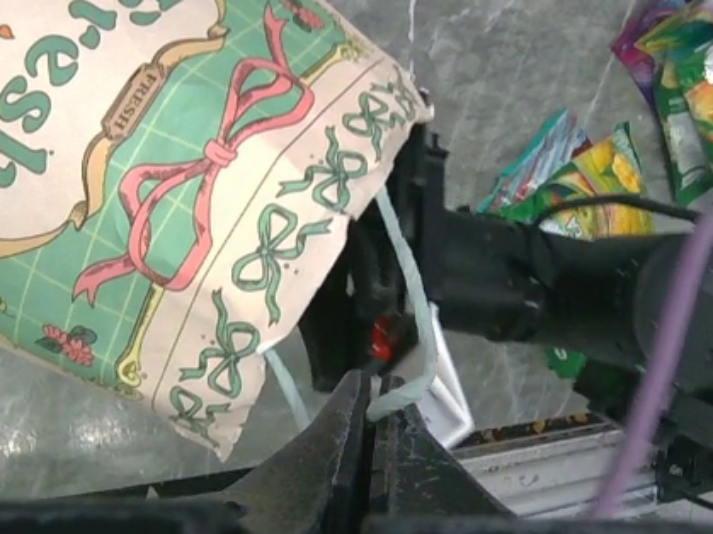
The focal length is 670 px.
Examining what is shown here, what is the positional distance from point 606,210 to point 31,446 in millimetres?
399

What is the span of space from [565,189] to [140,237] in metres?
0.336

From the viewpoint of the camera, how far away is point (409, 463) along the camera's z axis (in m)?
0.089

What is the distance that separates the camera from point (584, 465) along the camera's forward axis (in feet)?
1.849

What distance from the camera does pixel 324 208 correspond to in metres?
0.199

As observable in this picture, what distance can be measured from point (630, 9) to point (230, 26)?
433 mm

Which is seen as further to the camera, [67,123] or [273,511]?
[67,123]

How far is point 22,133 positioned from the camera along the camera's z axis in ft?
0.620

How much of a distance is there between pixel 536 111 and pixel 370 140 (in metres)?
0.329

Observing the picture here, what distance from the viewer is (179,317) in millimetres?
197

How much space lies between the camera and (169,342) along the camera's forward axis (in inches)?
7.93

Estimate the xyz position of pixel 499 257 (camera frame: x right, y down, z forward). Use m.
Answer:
(0.063, -0.004, 0.291)

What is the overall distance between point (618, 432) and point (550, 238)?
13.54 inches

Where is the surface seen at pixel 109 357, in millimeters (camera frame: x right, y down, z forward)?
(-75, 28, 207)

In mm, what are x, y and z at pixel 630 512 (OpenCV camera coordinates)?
(254, 228, 587)

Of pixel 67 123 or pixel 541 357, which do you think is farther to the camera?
pixel 541 357

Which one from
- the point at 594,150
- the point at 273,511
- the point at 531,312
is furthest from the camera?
the point at 594,150

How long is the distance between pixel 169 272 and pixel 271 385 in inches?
10.56

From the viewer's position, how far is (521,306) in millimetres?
292

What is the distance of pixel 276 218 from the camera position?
196mm

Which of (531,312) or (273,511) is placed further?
(531,312)

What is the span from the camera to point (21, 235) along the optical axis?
0.637 feet

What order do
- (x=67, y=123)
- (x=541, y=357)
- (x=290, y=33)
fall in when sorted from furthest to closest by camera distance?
(x=541, y=357) > (x=290, y=33) > (x=67, y=123)
